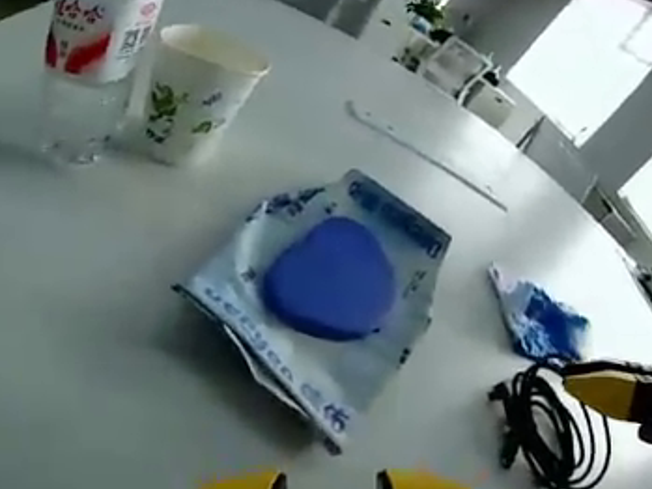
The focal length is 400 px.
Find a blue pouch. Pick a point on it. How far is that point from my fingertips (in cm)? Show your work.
Where the fingertips would meet: pixel (324, 453), depth ≈ 12.4 cm
Blue pouch: pixel (324, 280), depth ≈ 22.8 cm
Forward = object depth − fingertip depth = 22.8 − 12.4 = 10.4 cm
Right of the fingertips ≈ -0.2 cm
Down from the fingertips ≈ -6.2 cm
Total distance = √(forward² + right² + down²) = √(10.4² + (-0.2)² + (-6.2)²) = 12.1 cm
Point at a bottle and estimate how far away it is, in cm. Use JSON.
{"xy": [103, 28], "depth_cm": 12.7}
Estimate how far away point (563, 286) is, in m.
0.510
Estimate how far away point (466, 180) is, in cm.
52.9
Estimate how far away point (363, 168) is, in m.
0.370
